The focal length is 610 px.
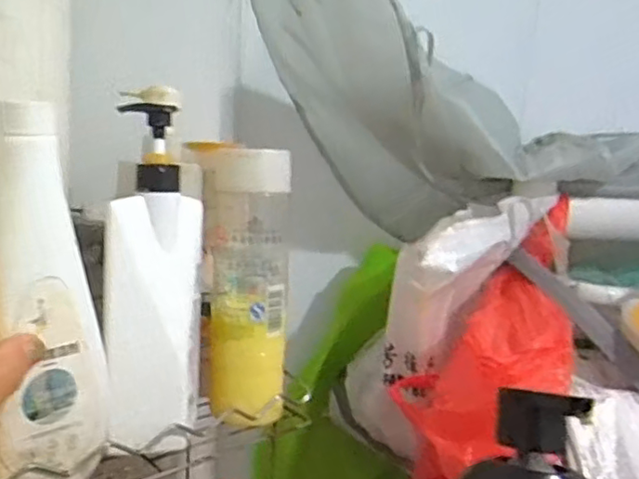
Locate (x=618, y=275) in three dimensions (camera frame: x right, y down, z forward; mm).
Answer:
(385, 44, 885)

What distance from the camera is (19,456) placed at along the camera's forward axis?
313 millimetres

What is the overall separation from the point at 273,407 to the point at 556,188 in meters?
0.46

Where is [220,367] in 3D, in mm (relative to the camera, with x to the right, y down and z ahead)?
(-77, 97, 462)

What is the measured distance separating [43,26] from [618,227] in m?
0.73

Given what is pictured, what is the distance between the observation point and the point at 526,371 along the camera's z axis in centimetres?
49.6

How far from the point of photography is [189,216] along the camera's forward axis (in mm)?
419

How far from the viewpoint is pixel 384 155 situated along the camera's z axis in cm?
73.8

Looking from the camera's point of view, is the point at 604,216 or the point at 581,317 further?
the point at 604,216

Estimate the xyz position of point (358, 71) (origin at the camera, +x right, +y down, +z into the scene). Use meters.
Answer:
(0.037, -0.177, 0.642)

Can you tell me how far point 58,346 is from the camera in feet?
1.04

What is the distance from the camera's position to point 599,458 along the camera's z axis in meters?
0.59

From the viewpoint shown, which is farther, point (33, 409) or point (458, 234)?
point (458, 234)

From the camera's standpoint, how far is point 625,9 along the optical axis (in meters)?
1.33

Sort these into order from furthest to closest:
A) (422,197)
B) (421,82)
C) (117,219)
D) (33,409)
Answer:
(422,197) > (421,82) > (117,219) > (33,409)

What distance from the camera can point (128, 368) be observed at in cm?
37.0

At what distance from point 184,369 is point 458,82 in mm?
439

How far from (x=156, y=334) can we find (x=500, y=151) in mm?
449

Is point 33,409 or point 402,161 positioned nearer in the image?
point 33,409

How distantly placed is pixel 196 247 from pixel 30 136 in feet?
0.51

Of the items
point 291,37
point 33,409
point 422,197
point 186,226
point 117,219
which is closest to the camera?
point 33,409

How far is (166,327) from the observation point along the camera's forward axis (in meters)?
0.39

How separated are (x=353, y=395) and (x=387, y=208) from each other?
0.24 m
